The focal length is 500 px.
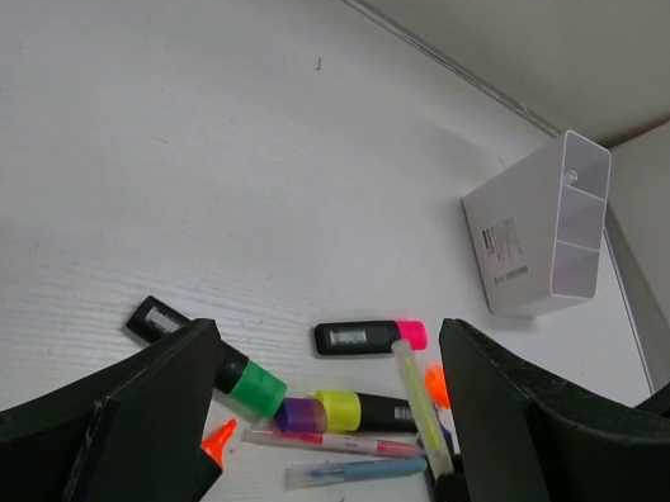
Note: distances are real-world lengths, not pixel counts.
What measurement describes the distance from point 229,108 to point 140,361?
330 millimetres

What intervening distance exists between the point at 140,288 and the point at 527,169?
377mm

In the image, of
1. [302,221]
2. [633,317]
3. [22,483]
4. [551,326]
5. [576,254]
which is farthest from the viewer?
[633,317]

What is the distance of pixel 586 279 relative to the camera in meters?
0.512

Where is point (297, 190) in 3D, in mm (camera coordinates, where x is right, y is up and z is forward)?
(-31, 49, 414)

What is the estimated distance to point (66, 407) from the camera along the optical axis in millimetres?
83

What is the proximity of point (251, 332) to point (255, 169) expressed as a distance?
133 millimetres

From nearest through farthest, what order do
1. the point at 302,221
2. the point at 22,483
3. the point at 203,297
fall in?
the point at 22,483
the point at 203,297
the point at 302,221

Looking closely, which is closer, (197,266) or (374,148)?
(197,266)

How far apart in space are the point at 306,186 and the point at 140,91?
0.143 metres

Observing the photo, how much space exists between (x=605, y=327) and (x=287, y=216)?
509 mm

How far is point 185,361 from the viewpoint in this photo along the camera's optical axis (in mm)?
119

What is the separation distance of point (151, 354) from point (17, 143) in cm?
24.6

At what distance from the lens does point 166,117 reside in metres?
0.364

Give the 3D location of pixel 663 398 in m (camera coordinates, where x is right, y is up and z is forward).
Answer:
(0.131, -0.059, 0.190)

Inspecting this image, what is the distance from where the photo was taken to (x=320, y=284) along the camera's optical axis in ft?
1.277

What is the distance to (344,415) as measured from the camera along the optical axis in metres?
0.336

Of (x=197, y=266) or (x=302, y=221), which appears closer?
(x=197, y=266)

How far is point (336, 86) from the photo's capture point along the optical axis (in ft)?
1.644

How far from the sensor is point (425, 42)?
66.1 centimetres

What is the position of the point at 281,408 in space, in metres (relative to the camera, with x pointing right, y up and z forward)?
(-0.034, -0.101, 0.314)

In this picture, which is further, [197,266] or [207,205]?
[207,205]

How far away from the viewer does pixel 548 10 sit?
0.634m
